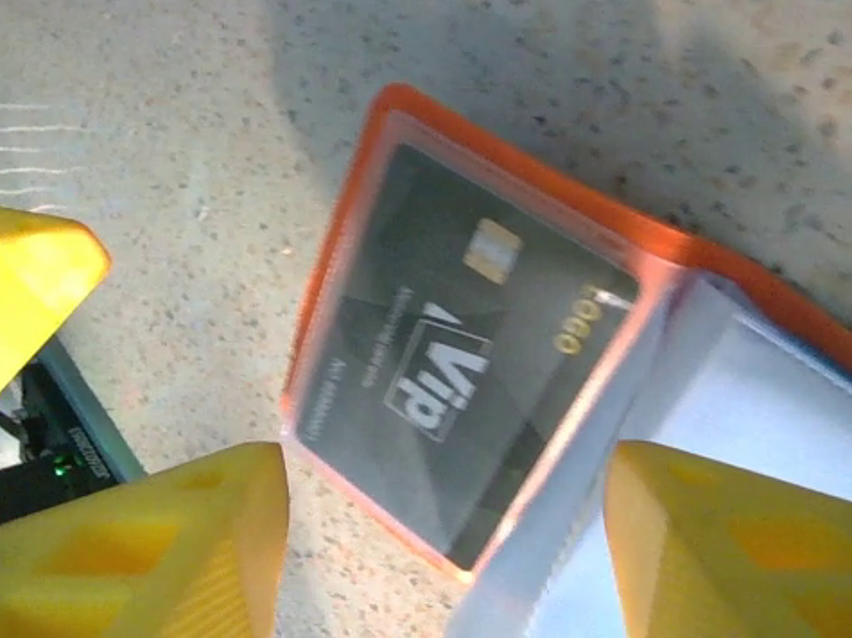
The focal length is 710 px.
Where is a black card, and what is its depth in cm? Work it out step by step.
Location: (478, 318)
Endpoints: (340, 298), (556, 426)
Apparent span = √((556 − 340)² + (426 − 298)²) = 251 px
Real span ≈ 5.3 cm
Depth = focal length × real span ÷ apparent span = 710 × 5.3 ÷ 251 = 15.0 cm
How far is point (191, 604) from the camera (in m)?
0.06
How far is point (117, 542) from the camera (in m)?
0.07
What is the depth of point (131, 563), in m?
0.07
